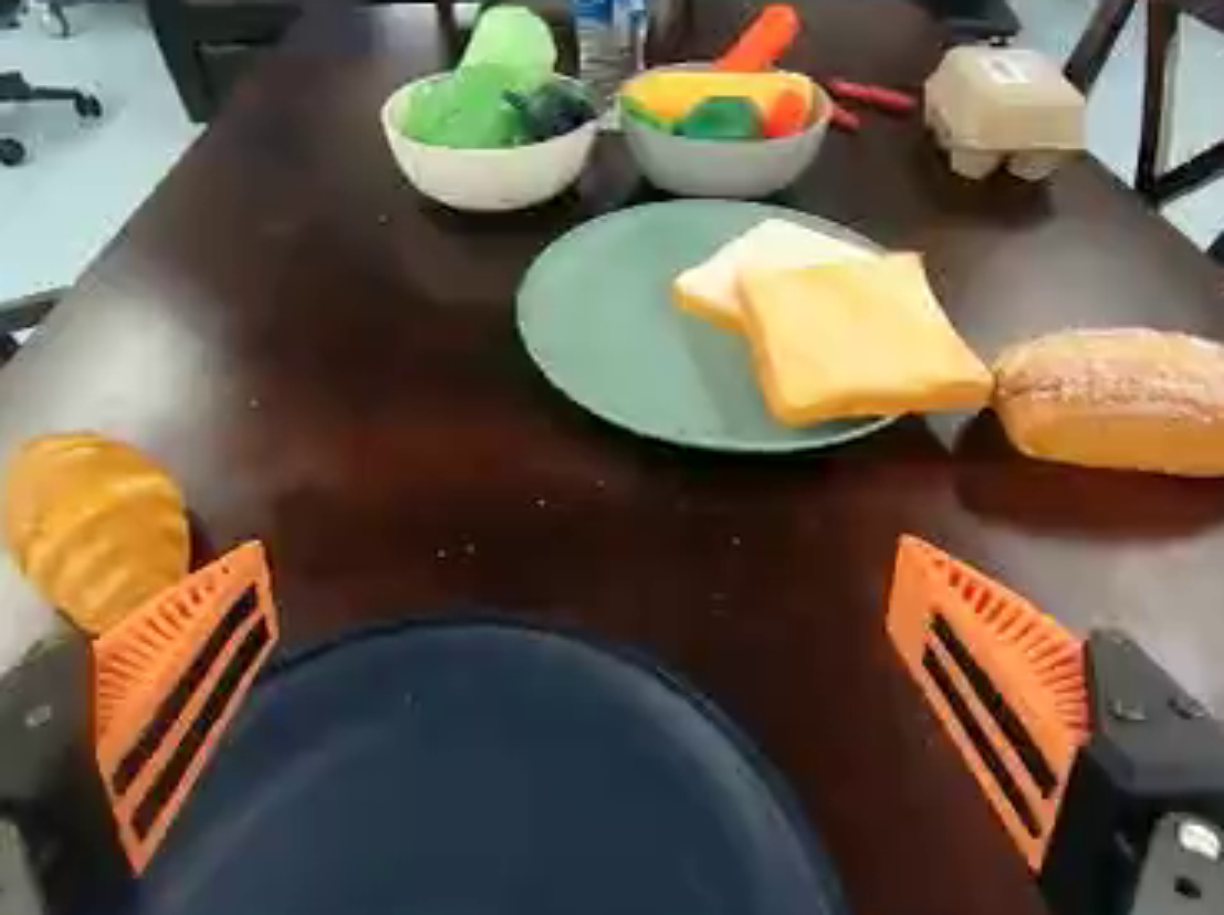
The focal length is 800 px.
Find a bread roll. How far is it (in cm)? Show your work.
Location: (1099, 399)
Opposite edges: (1140, 468), (1153, 332)
Size in the image = √((1153 − 1140)² + (468 − 332)²) = 137 px
Real size ≈ 6.6 cm
Distance from the camera = focal length × real size / size in the image = 800 × 6.6 / 137 = 38.5 cm
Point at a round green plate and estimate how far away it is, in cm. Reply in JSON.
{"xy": [605, 333], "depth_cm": 48.0}
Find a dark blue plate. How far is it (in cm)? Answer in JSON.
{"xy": [489, 906], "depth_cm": 25.0}
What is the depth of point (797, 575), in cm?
35.4
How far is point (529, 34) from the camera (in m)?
0.606
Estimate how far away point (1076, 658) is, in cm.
13.5
